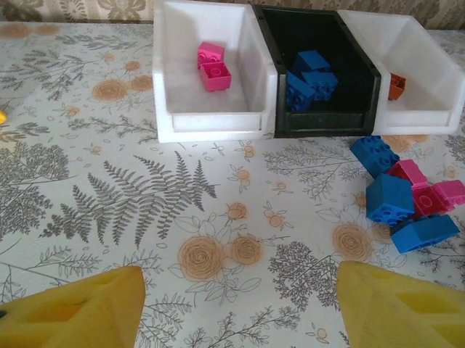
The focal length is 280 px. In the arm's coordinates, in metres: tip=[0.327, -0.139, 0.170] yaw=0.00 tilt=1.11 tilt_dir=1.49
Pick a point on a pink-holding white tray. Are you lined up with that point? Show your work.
Pink-holding white tray: at (211, 129)
Spot straight below the gripper: (209, 339)
Gap right in the image ≈ -0.010 m
Gap up in the image ≈ 0.182 m
Image right, in the arm's axes = (cos(yaw), sin(yaw)) = (cos(0.00), sin(0.00)) = (1.000, 0.000)
Image up, in the arm's axes = (-sin(yaw), cos(yaw)) = (0.000, 1.000)
Move = gap right × image right + gap up × image up = -0.010 × (1.000, 0.000) + 0.182 × (0.000, 1.000) = (-0.010, 0.182) m
Goal = tip + move = (0.327, -0.139) + (-0.010, 0.182) = (0.317, 0.043) m
Distance to move = √((-0.010)² + 0.182²) = 0.182 m
Lined up (within 0.02 m)? 0.182 ≥ 0.02, so no
